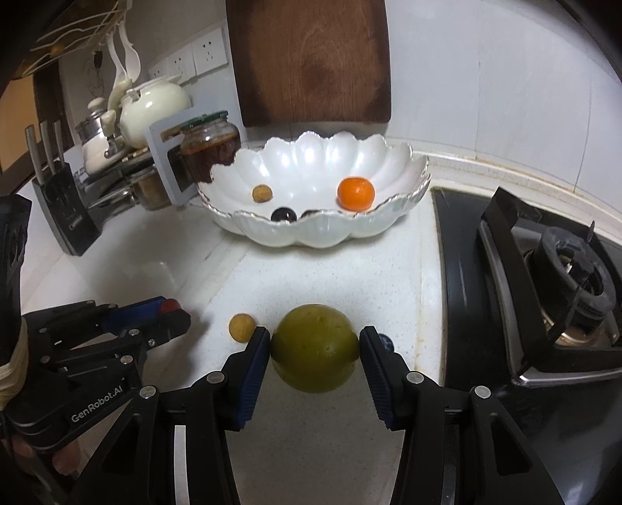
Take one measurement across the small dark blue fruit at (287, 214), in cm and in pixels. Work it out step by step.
Real size ~ 2.7 cm
Edge pixels: (272, 214), (296, 215)
Size in the image = sqrt((296 - 272)**2 + (215 - 214)**2) = 24 px
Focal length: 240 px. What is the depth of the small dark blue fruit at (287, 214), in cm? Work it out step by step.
Depth = focal length * real size / size in the image = 240 * 2.7 / 24 = 27.0 cm
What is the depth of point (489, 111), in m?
0.245
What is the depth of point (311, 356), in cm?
10.4
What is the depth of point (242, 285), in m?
0.226
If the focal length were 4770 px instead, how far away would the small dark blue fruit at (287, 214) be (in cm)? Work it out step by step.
Depth = focal length * real size / size in the image = 4770 * 2.7 / 24 = 536.6 cm
